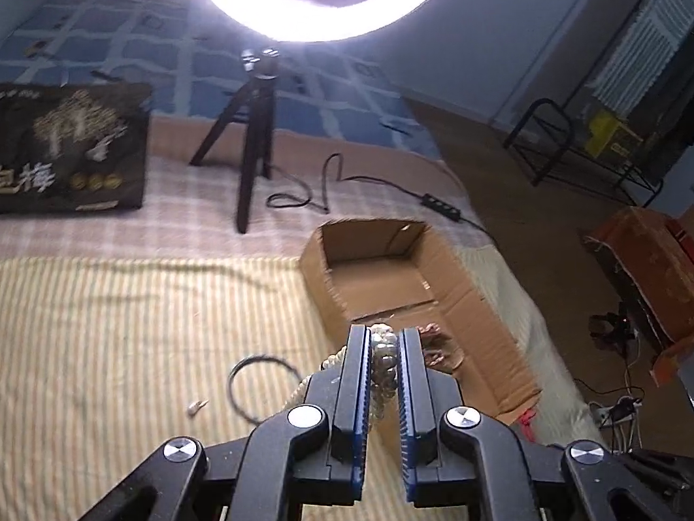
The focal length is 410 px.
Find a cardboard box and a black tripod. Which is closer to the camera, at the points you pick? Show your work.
Cardboard box: pixel (395, 273), depth ≈ 49.7 cm
Black tripod: pixel (257, 93), depth ≈ 38.8 cm
Compare the depths: 38.8 < 49.7
Closer: black tripod
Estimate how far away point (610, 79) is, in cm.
169.6
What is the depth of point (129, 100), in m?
0.308
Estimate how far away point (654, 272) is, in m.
1.433
